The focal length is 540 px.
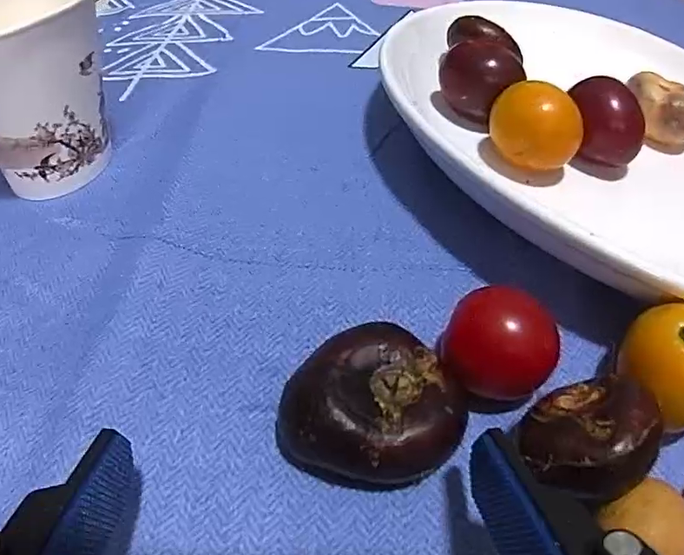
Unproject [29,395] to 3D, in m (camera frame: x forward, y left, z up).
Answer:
(0.138, 0.093, -0.035)

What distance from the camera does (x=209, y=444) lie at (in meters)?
0.135

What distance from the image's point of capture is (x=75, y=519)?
79mm

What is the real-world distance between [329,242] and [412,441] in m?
0.089

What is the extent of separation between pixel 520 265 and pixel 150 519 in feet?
0.475

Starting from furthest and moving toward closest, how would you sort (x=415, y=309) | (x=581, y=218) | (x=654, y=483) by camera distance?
1. (x=581, y=218)
2. (x=415, y=309)
3. (x=654, y=483)

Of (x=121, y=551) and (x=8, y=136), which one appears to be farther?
(x=8, y=136)

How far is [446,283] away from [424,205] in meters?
0.040

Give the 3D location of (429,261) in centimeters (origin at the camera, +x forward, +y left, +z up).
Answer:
(18.3, -3.0, 0.6)

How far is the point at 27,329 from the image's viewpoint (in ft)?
0.510

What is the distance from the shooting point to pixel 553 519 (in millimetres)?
79

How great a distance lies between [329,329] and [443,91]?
12.7 cm

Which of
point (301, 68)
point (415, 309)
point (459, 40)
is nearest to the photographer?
point (415, 309)

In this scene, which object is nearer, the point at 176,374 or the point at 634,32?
the point at 176,374

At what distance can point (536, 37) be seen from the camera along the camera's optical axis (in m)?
0.291

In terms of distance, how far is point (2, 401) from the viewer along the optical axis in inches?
5.35

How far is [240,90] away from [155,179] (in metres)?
0.083

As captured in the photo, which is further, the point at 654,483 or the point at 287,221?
the point at 287,221

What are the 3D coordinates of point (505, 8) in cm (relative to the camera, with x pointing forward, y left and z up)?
(29.0, -10.3, 16.6)

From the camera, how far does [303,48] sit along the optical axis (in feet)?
1.003

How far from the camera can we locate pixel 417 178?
0.710ft

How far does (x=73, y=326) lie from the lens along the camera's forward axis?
158 mm

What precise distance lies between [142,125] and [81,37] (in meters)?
0.075
